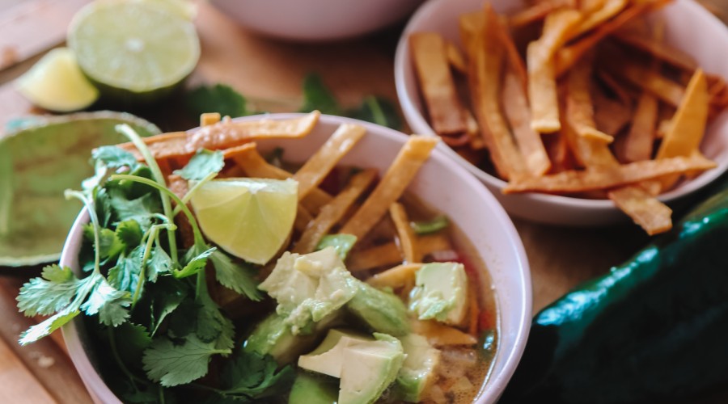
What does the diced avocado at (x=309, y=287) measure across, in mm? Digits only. 23
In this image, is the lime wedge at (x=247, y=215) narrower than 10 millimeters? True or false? False.
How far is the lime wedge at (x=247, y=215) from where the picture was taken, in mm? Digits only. 351
